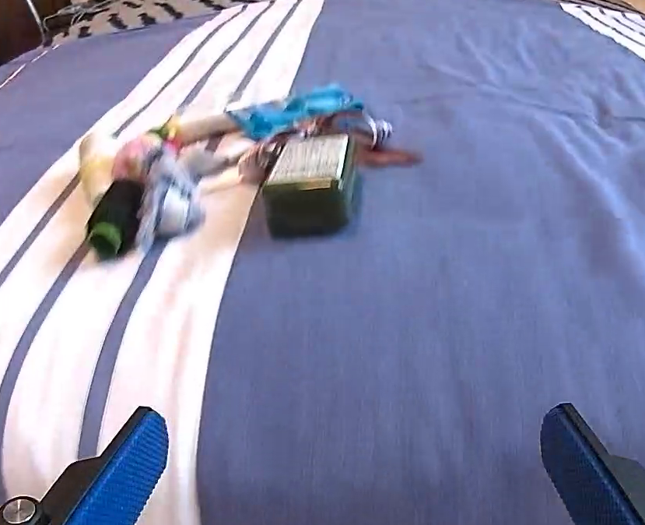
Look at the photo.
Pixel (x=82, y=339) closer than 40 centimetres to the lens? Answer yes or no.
Yes
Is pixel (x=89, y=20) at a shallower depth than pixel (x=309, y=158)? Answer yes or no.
No
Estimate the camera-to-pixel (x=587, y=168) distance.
Around 26 centimetres
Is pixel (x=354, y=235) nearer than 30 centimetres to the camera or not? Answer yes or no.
Yes
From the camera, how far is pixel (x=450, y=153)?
Around 28 centimetres
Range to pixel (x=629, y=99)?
Around 38 centimetres
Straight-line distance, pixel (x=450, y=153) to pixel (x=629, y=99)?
Around 26 centimetres
